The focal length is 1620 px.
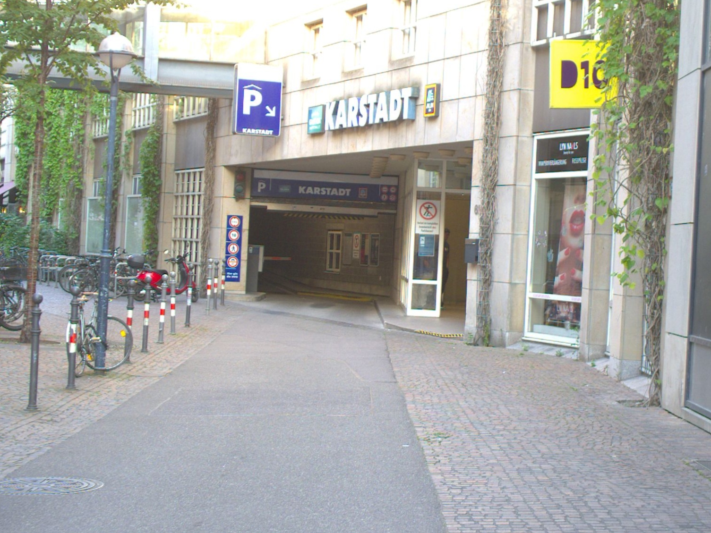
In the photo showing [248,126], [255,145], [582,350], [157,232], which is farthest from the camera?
[157,232]

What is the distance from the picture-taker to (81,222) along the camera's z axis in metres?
54.3

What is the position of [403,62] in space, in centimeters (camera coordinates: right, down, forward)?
(87, -372, 2968)

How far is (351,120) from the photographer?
31.7 m

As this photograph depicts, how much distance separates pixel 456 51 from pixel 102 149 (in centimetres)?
2836

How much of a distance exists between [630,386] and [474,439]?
6151 mm

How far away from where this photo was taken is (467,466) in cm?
1132

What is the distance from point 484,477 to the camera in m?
10.8

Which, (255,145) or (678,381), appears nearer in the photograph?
(678,381)

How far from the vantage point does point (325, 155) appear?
33403 millimetres

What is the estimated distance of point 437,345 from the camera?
25122mm

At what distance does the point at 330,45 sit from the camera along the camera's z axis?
3406cm

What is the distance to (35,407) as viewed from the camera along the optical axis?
49.6 feet

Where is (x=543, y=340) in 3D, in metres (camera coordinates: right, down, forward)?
(2.85, 1.11, 24.64)

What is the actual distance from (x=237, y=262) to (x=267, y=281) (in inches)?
124

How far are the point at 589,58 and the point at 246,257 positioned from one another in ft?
68.5

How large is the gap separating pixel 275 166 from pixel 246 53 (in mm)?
3083

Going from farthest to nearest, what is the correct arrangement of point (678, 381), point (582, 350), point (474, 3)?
point (474, 3), point (582, 350), point (678, 381)

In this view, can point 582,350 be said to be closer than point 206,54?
Yes

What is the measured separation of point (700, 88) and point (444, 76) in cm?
1324

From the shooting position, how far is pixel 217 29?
36085 mm

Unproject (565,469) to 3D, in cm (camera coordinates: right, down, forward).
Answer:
(145, 138, 1115)
